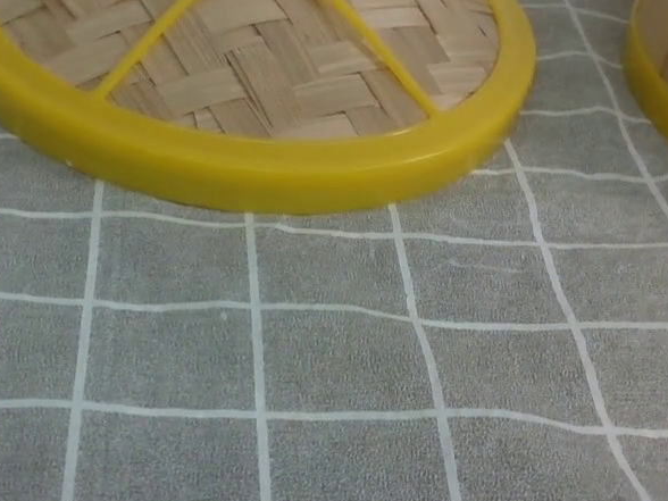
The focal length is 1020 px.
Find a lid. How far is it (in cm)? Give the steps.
Location: (322, 44)
Opposite edges: (3, 28), (497, 28)
Size in the image = 497 - 3 = 494 px
Physical size ≈ 18.3 cm
Depth = focal length · physical size / size in the image = 1020 · 18.3 / 494 = 37.8 cm
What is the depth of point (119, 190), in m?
0.322
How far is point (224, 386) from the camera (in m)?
0.269
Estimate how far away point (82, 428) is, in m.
0.253
